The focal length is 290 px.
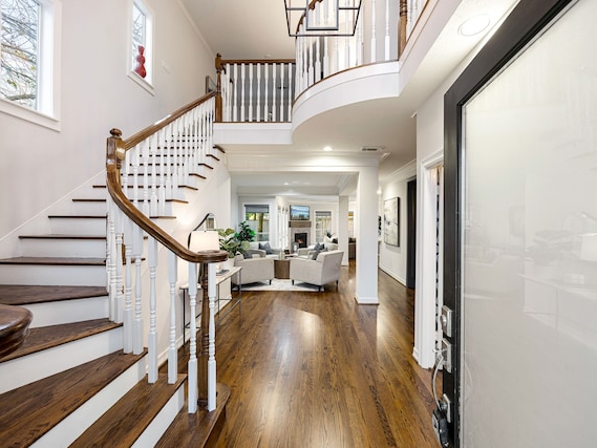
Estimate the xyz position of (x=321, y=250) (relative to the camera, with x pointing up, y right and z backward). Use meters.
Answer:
(-0.60, 0.54, -6.50)

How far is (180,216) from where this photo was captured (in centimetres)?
316

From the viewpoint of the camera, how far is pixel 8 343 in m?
0.48

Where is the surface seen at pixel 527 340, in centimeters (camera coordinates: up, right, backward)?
(-31, 61, -75)

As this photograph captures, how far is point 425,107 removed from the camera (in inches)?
101

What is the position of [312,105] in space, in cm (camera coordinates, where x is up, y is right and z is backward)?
(124, 15, -301)

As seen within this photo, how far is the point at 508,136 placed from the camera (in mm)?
833

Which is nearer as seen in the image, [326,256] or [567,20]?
[567,20]

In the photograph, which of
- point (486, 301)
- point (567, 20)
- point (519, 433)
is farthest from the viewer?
point (486, 301)

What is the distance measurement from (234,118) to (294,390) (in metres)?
3.56

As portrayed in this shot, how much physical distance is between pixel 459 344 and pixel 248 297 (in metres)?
4.56

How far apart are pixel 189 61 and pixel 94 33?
2529 millimetres

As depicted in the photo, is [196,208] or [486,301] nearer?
[486,301]

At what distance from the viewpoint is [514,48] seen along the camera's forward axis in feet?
2.43

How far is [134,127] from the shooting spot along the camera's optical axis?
13.1ft

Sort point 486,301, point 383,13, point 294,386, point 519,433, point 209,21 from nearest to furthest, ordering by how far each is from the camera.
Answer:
point 519,433 → point 486,301 → point 294,386 → point 383,13 → point 209,21

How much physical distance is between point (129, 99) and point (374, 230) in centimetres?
398

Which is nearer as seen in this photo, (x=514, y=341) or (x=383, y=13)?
(x=514, y=341)

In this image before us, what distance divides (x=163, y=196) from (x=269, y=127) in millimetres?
1933

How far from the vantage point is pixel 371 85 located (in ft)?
8.16

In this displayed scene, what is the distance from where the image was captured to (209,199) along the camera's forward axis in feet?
13.3

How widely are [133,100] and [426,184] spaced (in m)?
3.87

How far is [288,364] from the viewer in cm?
275
